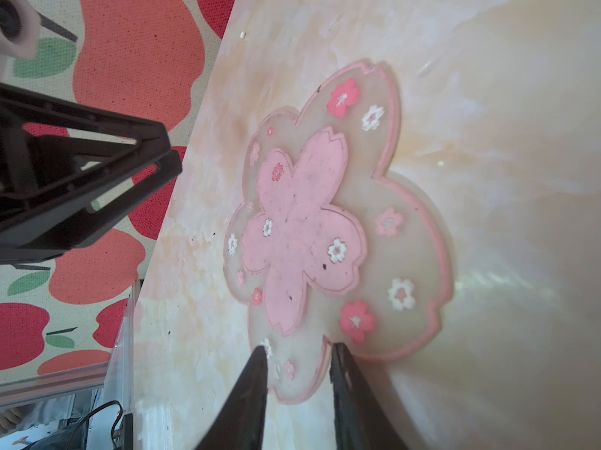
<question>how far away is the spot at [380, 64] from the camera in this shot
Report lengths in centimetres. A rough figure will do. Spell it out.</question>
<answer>eleven centimetres</answer>
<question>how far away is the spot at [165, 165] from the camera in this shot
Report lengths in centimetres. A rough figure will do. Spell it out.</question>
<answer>sixteen centimetres</answer>
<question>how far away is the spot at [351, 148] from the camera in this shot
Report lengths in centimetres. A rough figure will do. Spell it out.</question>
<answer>eleven centimetres</answer>
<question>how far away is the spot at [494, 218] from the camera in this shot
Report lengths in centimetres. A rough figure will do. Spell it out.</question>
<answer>seven centimetres</answer>
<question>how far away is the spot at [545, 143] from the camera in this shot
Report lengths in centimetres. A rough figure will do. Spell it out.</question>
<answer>six centimetres</answer>
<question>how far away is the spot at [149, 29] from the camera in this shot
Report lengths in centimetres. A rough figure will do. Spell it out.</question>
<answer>twenty-nine centimetres</answer>
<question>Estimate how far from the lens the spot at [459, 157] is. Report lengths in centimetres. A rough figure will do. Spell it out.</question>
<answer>eight centimetres</answer>
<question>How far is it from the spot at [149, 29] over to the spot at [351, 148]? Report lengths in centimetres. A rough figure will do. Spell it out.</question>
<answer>thirty-three centimetres</answer>
